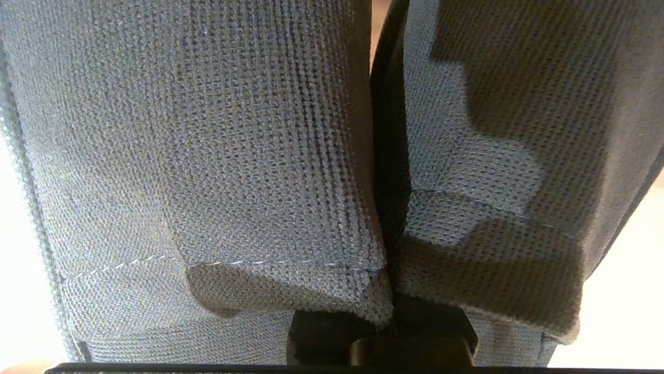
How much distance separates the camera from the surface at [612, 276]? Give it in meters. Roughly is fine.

0.25 meters

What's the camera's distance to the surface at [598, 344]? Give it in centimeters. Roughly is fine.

27 centimeters

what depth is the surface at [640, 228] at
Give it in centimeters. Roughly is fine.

23 centimeters

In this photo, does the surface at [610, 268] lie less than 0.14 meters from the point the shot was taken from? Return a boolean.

false

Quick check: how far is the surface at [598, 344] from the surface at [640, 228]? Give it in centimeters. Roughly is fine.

10 centimeters

